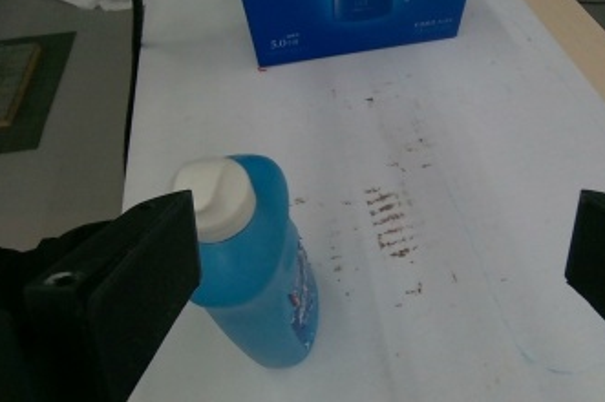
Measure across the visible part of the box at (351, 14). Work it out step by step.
Physical size ≈ 24.2 cm
Edge pixels: (247, 14), (461, 14)
Size in pixels = 461 − 247 = 214 px
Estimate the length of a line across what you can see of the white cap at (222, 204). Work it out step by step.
Physical size ≈ 3.0 cm
Edge pixels: (201, 161), (237, 233)
Size in pixels = √((237 − 201)² + (233 − 161)²) = 80 px
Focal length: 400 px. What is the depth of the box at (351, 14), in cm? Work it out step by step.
Depth = focal length × physical size ÷ size in pixels = 400 × 24.2 ÷ 214 = 45.2 cm
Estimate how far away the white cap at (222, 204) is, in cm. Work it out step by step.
Depth = focal length × physical size ÷ size in pixels = 400 × 3.0 ÷ 80 = 15.0 cm
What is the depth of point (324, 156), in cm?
39.1
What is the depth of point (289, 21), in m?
0.42
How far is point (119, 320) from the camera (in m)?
0.06
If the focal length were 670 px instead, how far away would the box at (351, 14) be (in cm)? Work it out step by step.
Depth = focal length × physical size ÷ size in pixels = 670 × 24.2 ÷ 214 = 75.8 cm
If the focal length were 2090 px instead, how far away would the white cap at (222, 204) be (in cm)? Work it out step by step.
Depth = focal length × physical size ÷ size in pixels = 2090 × 3.0 ÷ 80 = 78.4 cm
